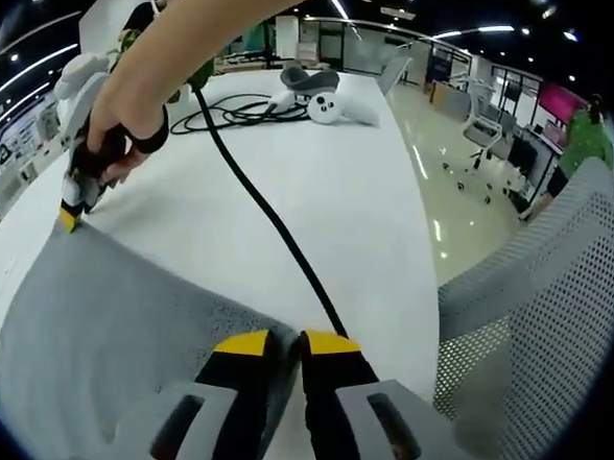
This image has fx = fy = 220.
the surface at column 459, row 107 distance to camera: 3.68 meters
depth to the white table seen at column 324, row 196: 0.22 meters
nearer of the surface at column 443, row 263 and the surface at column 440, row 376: The surface at column 440, row 376
